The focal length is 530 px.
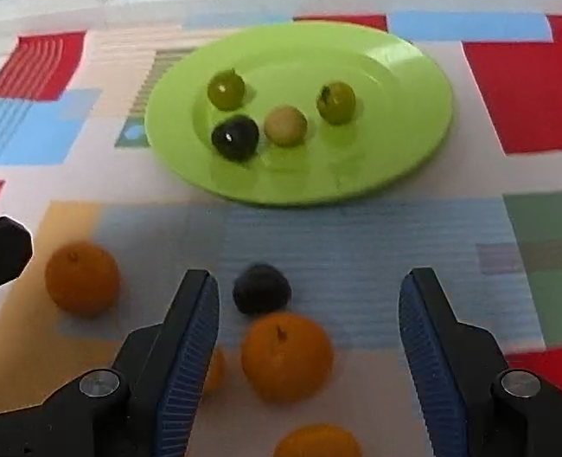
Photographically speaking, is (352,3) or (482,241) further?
(352,3)

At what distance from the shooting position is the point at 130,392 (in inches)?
3.22

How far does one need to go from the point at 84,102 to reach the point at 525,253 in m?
0.355

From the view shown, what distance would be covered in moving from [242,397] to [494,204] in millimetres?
184

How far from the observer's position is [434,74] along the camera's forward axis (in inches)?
14.51

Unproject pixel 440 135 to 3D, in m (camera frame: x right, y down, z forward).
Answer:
(0.100, -0.057, 0.319)

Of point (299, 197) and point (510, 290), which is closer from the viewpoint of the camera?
point (510, 290)

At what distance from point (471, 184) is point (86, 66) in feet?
1.161

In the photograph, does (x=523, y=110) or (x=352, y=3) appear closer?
(x=523, y=110)

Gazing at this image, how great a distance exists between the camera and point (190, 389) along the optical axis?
0.094m

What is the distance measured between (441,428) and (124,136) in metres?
0.345

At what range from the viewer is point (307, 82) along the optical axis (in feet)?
1.310

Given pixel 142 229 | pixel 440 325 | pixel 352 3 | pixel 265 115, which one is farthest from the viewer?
pixel 352 3

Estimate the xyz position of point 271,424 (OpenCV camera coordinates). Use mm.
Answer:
(-5, 89, 229)

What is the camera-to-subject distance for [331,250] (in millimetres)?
294

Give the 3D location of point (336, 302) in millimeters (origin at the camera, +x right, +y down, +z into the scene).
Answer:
(28, 38, 270)

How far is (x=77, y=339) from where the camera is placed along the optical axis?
0.871 ft

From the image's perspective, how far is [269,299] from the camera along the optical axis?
0.256 meters

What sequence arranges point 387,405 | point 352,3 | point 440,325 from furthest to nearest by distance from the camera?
1. point 352,3
2. point 387,405
3. point 440,325

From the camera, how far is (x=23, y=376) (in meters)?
0.250

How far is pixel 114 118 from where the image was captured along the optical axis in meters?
0.398

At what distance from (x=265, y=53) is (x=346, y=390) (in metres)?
0.289

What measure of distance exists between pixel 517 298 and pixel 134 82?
0.345 metres
